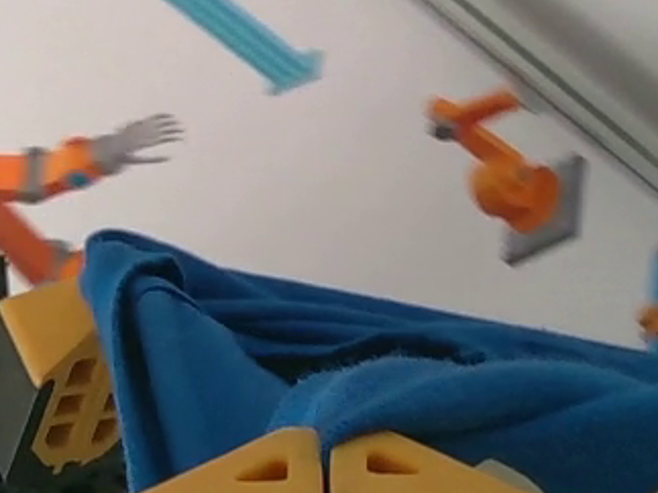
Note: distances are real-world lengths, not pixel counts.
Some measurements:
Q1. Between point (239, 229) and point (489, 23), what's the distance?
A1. Approximately 11.6 in.

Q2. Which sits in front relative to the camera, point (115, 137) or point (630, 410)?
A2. It looks like point (630, 410) is nearer.

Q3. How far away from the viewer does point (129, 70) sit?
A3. Roughly 26.7 in.

